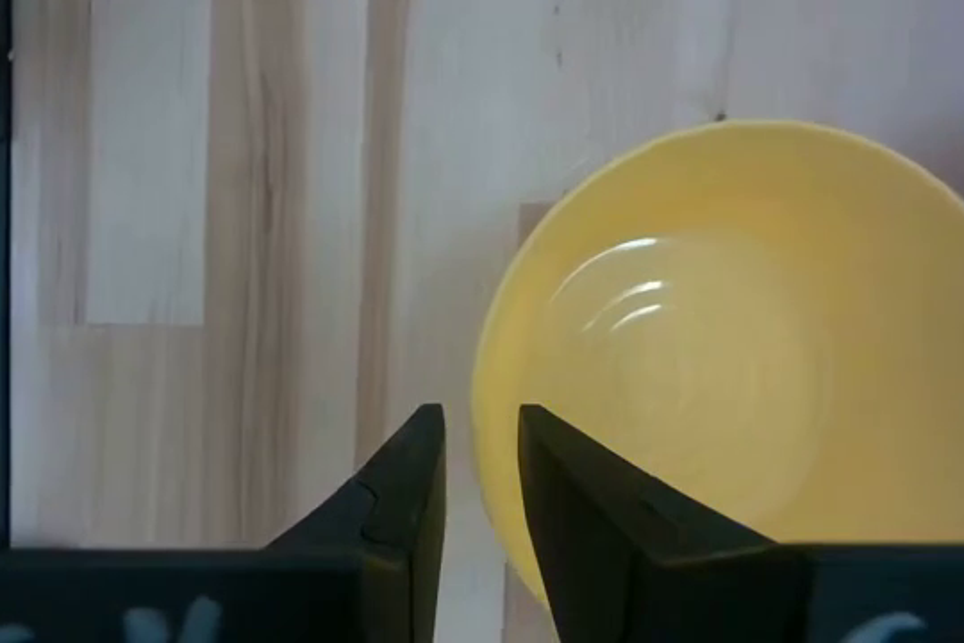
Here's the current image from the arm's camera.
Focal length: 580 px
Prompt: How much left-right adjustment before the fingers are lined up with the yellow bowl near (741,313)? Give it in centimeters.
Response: 8 centimeters to the right.

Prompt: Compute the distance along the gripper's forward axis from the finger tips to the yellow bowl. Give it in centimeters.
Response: 6 centimeters.

